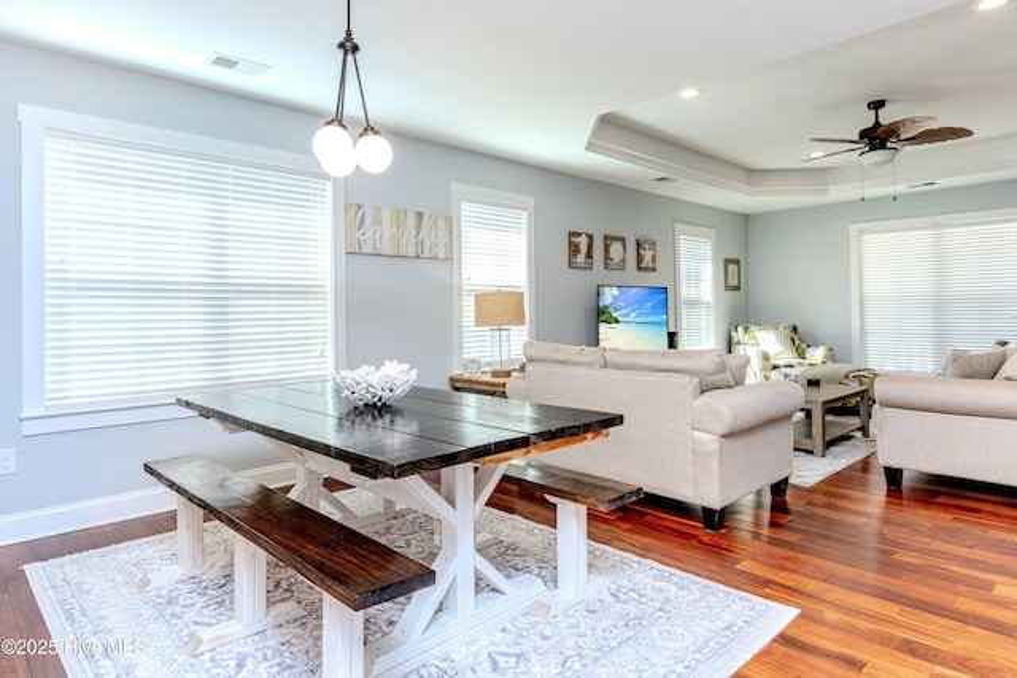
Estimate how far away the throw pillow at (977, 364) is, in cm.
345.3
